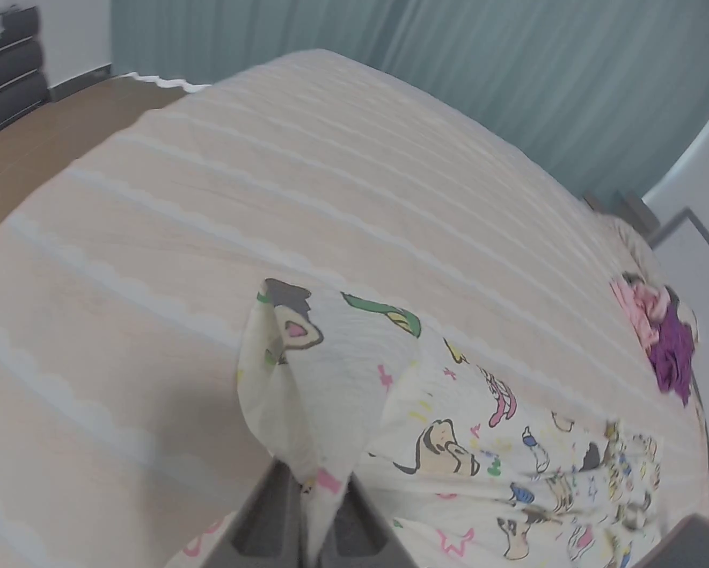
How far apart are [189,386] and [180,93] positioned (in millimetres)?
1840

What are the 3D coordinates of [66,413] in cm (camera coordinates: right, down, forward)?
(-14.2, 6.4, 8.4)

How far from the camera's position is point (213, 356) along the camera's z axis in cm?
14.0

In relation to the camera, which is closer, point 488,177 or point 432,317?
point 432,317

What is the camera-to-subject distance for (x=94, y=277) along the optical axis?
131 mm

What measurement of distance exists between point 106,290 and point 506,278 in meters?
0.390

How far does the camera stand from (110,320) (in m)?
0.122

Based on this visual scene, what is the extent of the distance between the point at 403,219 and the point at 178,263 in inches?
8.92

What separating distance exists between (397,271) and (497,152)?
76.5 centimetres

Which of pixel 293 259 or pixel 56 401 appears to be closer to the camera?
pixel 56 401

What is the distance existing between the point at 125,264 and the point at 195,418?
0.373 ft

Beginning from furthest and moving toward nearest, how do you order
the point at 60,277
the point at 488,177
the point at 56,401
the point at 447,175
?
the point at 488,177 > the point at 447,175 > the point at 60,277 > the point at 56,401

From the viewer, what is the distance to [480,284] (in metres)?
0.292

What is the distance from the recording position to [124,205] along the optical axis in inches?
6.79

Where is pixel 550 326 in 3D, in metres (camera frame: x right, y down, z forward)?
(0.246, 0.049, 0.314)

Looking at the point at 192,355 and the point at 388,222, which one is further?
the point at 388,222

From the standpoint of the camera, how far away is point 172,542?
0.077 metres

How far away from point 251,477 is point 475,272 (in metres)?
0.284

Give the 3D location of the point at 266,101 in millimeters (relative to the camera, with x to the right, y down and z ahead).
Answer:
(-128, -292, 384)

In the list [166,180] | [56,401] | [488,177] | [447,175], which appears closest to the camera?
[56,401]

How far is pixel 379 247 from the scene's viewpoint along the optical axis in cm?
25.5

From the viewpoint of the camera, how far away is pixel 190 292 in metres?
0.155

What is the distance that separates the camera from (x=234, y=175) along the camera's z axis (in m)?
0.241
